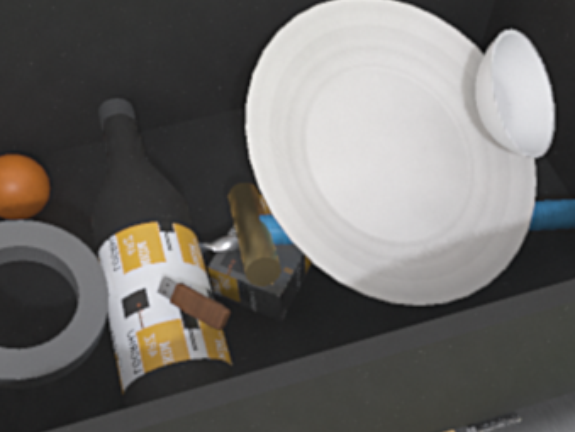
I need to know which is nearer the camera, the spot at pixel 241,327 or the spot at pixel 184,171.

Of the spot at pixel 241,327 and the spot at pixel 184,171, the one in front from the camera's view is the spot at pixel 241,327.

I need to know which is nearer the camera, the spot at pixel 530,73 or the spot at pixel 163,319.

Of the spot at pixel 530,73 and the spot at pixel 163,319, the one in front from the camera's view is the spot at pixel 163,319.

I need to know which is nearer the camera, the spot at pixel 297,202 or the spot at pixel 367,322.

Of the spot at pixel 297,202 and the spot at pixel 367,322, the one in front from the camera's view is the spot at pixel 297,202.

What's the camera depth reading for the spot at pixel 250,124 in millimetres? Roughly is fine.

The z-distance from the camera to the spot at pixel 250,124 is 465 millimeters.

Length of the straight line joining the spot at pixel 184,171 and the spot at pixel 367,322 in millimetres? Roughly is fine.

A straight line from the spot at pixel 184,171 to the spot at pixel 367,322 would be 244 millimeters long.

